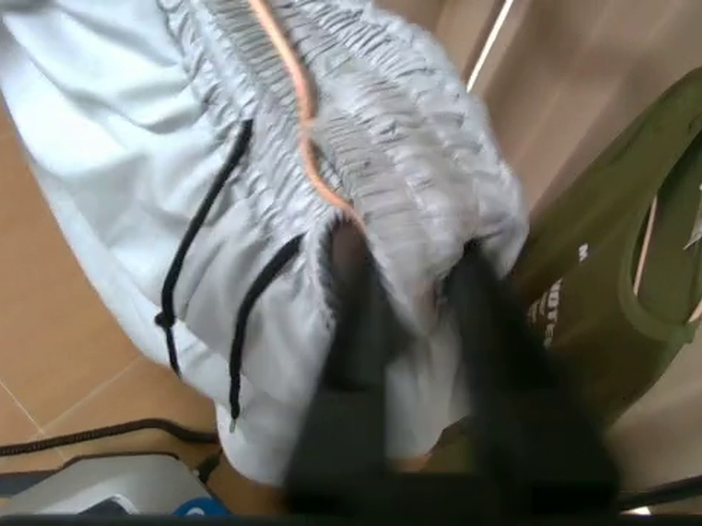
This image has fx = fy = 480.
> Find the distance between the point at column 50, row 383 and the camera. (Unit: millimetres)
1058 millimetres
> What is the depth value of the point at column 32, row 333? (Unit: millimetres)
1104 millimetres
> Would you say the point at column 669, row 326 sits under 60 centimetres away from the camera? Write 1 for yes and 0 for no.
1
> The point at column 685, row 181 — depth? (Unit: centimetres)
38.9 centimetres
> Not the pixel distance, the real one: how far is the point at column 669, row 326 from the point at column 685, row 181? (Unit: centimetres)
17.0 centimetres
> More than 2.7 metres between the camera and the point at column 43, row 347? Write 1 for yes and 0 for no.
0
